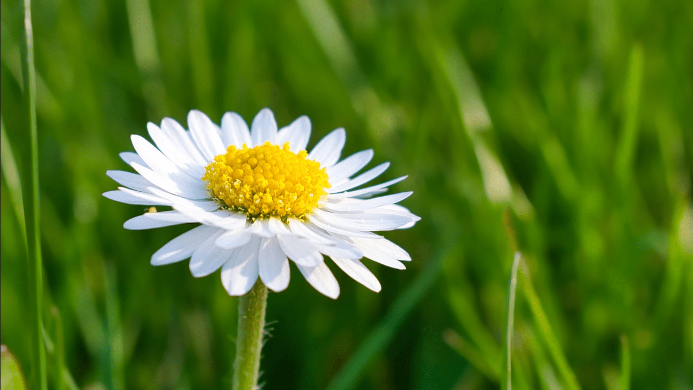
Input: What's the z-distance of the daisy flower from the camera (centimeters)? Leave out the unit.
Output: 6.5
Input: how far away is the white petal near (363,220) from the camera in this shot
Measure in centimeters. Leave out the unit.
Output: 6.5
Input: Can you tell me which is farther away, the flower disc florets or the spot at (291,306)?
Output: spot at (291,306)
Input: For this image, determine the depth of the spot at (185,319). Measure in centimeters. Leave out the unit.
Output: 9.1
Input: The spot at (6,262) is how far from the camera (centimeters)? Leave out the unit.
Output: 8.7
